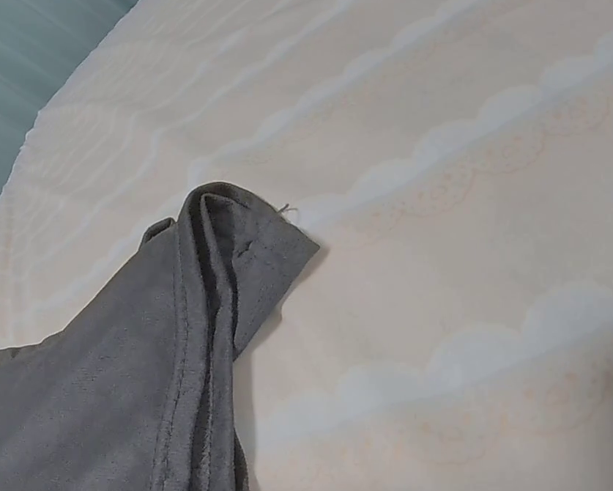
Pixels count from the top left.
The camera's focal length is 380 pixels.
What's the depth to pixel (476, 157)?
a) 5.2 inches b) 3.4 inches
a
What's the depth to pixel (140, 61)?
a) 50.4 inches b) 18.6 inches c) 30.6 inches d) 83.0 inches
b
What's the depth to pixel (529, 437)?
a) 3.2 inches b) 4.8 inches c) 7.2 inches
a
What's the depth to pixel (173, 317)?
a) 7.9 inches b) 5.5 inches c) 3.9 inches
b
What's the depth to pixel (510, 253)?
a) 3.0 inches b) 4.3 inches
b
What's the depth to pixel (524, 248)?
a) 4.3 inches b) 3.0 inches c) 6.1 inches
a
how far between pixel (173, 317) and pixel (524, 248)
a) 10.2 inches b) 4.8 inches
b
